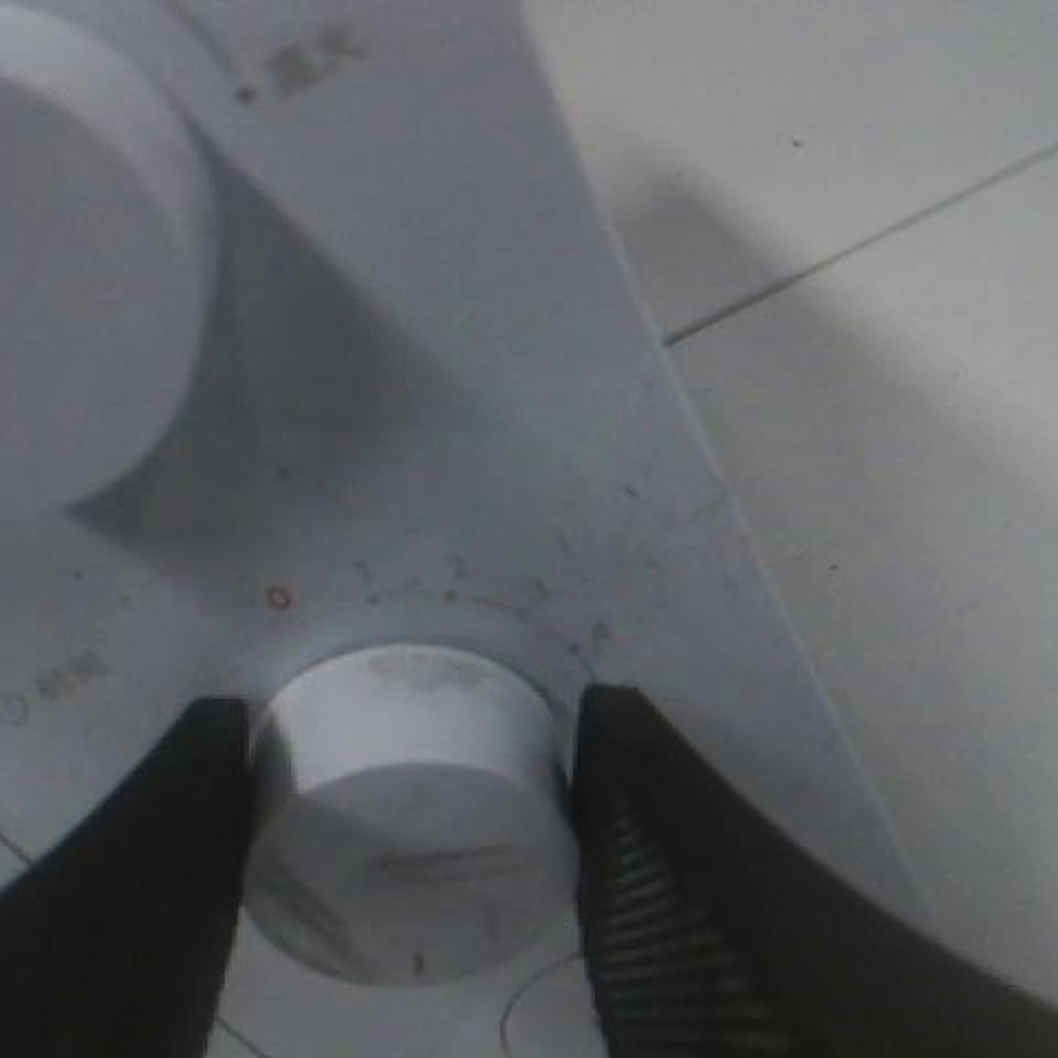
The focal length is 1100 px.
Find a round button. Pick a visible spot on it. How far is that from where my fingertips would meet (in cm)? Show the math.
Where the fingertips would meet: at (407, 771), depth: about 12.0 cm
Round button: at (413, 860), depth: about 11.1 cm
Forward = object depth - fingertip depth = 11.1 - 12.0 = -0.9 cm
Right of the fingertips: about 0.1 cm
Down from the fingertips: about 0.7 cm
Distance = sqrt(forward^2 + right^2 + down^2) = sqrt((-0.9)^2 + 0.1^2 + 0.7^2) = 1.1 cm
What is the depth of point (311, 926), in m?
0.115
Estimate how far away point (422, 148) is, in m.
0.096
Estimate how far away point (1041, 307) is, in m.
0.309
